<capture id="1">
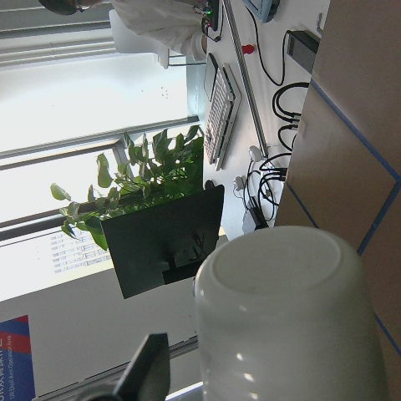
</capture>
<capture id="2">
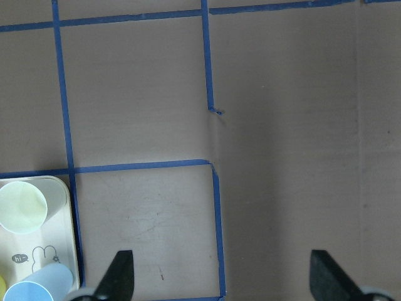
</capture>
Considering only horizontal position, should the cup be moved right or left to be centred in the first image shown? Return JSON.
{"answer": "left"}
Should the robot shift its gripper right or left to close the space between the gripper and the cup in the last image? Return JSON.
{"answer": "left"}
